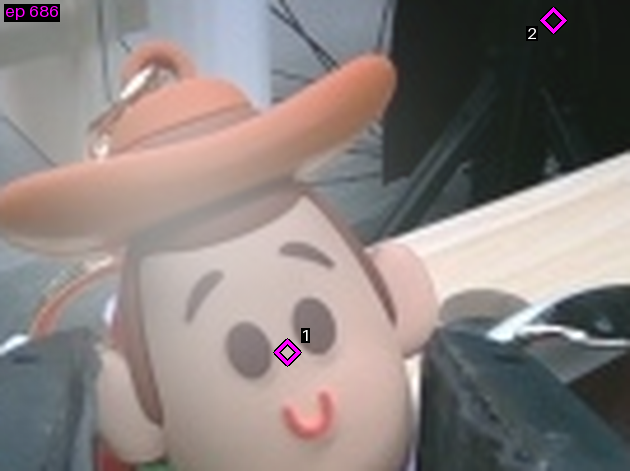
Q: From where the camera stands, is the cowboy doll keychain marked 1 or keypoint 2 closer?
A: The cowboy doll keychain marked 1.
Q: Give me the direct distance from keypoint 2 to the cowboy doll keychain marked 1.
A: ~139.2 centimeters.
